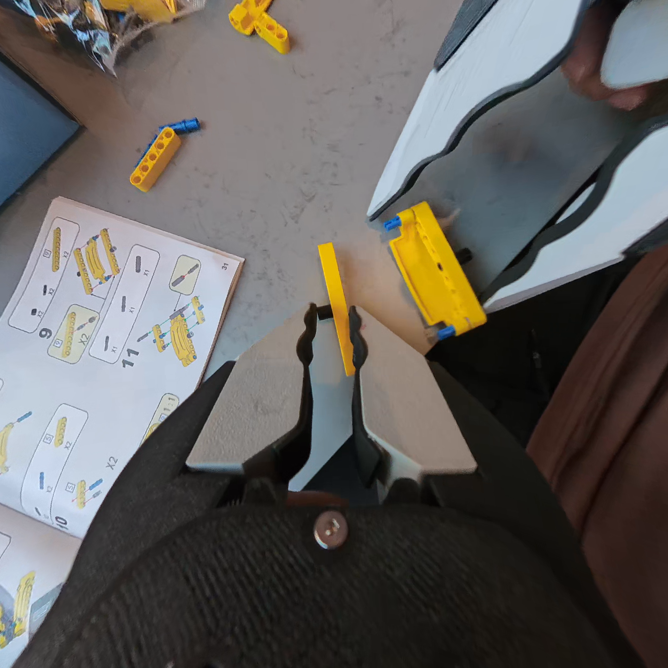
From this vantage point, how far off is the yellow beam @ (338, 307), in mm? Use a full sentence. The distance from the camera to the yellow beam @ (338, 307) is 147 millimetres.
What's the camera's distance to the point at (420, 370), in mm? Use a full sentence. The distance from the camera to the point at (420, 370) is 91 millimetres.
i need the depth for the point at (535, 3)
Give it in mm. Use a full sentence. The point at (535, 3) lies at roughly 83 millimetres from the camera.
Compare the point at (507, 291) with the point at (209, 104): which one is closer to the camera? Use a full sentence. Comparing the point at (507, 291) with the point at (209, 104), the nearer to the camera is the point at (507, 291).
